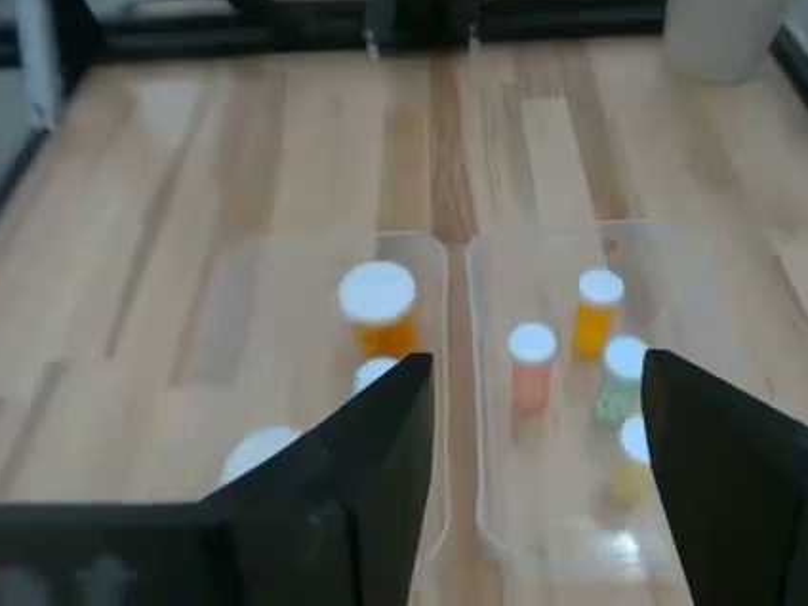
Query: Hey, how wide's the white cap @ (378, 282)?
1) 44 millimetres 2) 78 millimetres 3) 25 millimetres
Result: 1) 44 millimetres
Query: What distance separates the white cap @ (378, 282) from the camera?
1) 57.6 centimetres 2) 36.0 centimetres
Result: 2) 36.0 centimetres
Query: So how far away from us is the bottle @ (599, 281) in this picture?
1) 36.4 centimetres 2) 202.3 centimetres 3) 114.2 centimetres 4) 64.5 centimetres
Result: 1) 36.4 centimetres
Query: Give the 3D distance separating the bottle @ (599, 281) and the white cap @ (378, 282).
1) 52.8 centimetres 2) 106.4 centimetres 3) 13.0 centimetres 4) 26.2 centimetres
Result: 3) 13.0 centimetres
